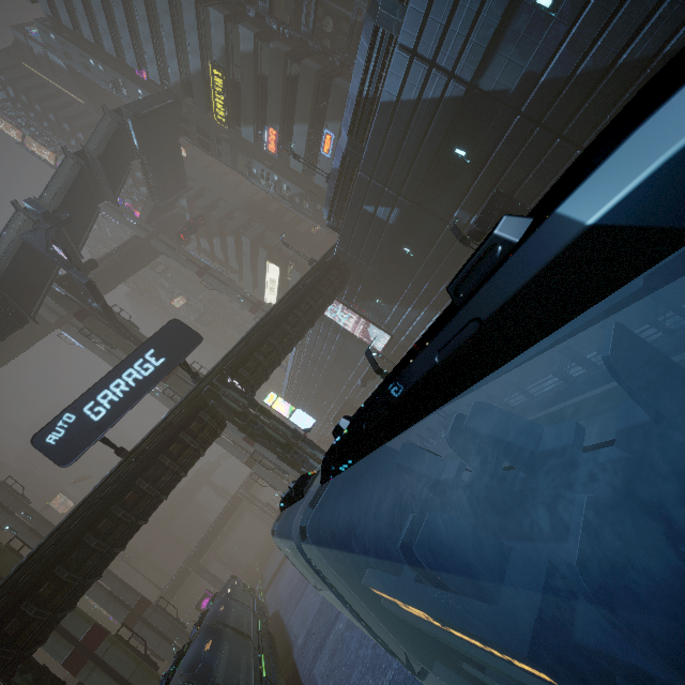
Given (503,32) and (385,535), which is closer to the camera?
(385,535)

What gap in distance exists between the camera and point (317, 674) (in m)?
16.7

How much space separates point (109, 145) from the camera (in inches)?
1278

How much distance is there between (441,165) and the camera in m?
17.3

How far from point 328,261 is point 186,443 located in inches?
625

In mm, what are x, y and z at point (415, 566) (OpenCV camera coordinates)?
(651, 1991, 3041)

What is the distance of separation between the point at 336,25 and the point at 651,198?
35.1m

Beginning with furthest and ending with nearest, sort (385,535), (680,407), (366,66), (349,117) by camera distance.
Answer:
(349,117) → (366,66) → (385,535) → (680,407)

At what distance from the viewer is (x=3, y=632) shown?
12836 mm

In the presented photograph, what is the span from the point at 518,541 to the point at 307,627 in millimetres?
25573

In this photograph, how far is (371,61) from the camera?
52.5 feet

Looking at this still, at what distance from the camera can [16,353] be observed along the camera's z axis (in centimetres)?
4181

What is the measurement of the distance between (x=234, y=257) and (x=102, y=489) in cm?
4527

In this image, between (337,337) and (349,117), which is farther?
(337,337)

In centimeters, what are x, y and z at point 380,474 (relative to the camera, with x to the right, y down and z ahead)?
(67, 234, 606)

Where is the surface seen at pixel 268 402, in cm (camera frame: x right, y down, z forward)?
(-428, 348, 1970)

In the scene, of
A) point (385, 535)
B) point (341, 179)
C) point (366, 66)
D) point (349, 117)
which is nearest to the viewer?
point (385, 535)

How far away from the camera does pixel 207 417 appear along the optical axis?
1798cm

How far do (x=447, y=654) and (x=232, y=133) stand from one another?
46.6 metres

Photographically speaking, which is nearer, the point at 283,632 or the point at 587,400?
the point at 587,400

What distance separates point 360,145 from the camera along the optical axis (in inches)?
751

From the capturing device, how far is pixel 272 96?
1182 inches

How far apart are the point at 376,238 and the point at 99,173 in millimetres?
28118
